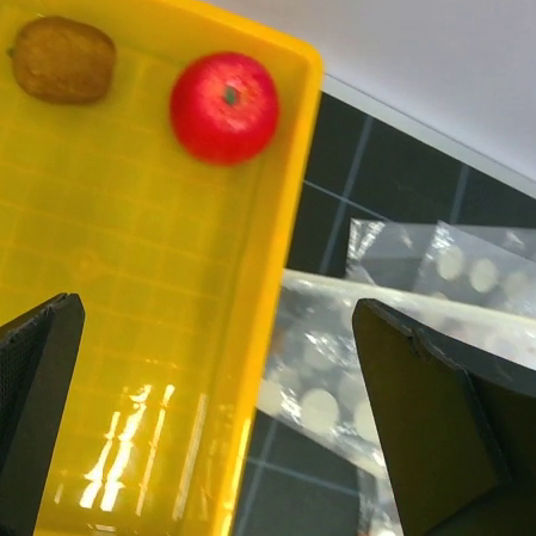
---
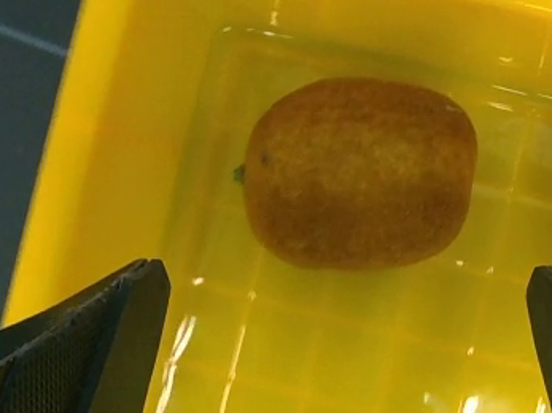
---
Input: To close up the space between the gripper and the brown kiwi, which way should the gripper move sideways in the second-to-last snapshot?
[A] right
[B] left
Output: B
